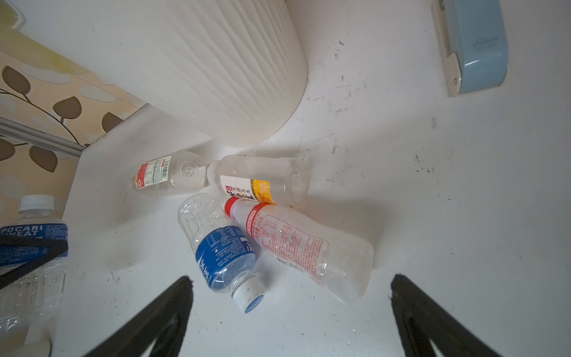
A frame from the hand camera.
Prompt: In this image, is the red-cap bottle near 296,244 less than 5.6 centimetres from the tips of the fingers?
1. Yes
2. No
Response: 2

